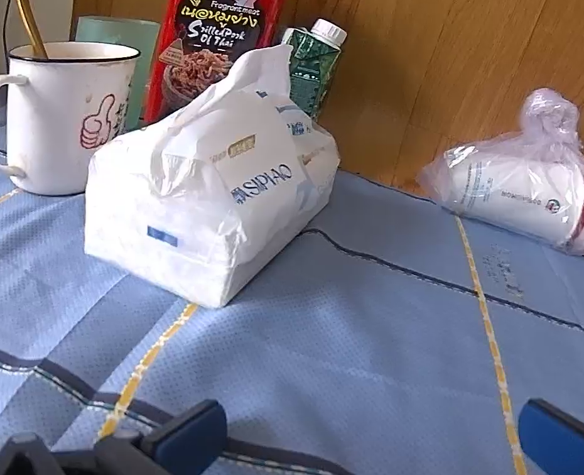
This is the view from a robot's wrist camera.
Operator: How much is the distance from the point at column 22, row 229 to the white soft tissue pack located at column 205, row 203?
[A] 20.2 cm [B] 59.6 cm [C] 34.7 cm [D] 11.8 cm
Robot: [D]
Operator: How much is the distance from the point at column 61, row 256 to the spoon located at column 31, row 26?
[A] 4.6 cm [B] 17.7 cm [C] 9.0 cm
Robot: [B]
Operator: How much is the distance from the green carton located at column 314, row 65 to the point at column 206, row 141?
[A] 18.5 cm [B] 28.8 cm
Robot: [A]
